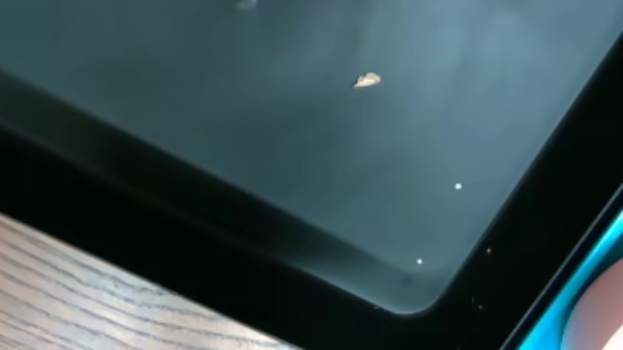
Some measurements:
How much larger is the depth of the spot at <398, 276> than that of the spot at <13, 179>? about 3.4 cm
What's the depth of the spot at <163, 115> in this frame? about 21.0 cm
What's the camera depth reading for the spot at <214, 73>? about 20.5 cm
